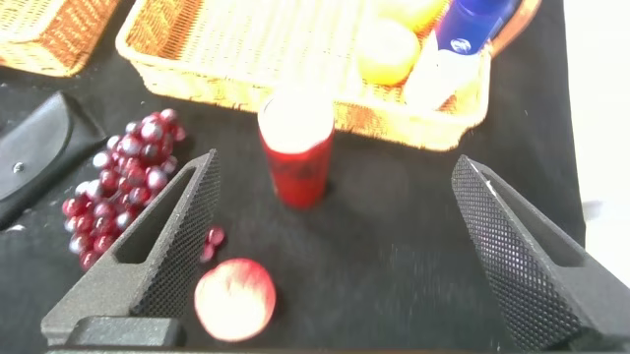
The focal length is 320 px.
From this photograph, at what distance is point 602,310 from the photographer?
0.07 metres

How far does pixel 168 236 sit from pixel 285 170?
6.85 inches

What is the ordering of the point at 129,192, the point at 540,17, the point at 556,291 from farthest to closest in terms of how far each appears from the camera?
the point at 540,17 > the point at 129,192 > the point at 556,291

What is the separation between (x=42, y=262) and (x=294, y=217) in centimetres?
26.6

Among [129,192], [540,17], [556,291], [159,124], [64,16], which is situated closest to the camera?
[556,291]

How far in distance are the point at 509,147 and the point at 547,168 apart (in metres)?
0.05

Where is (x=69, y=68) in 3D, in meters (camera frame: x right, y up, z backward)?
(-0.308, 0.142, -0.400)

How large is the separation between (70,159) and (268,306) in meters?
0.28

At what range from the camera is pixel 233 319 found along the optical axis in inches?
10.29

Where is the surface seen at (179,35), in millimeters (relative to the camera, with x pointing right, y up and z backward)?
(-178, 194, -426)

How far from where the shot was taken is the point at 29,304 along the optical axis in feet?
1.04

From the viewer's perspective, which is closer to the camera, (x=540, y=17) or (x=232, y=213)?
(x=232, y=213)

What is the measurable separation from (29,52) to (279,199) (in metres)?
0.34

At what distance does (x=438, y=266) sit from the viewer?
32.8 centimetres

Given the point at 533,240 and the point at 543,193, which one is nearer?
the point at 533,240

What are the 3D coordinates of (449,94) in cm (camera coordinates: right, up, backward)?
(15.1, 9.5, -35.2)

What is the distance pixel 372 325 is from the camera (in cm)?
31.0

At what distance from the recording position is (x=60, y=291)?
0.32 meters

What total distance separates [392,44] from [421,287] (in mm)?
262

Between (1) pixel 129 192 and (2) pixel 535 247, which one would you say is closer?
(2) pixel 535 247

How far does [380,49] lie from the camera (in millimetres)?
354

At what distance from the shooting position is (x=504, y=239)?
0.306 feet

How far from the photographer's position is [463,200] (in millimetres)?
121
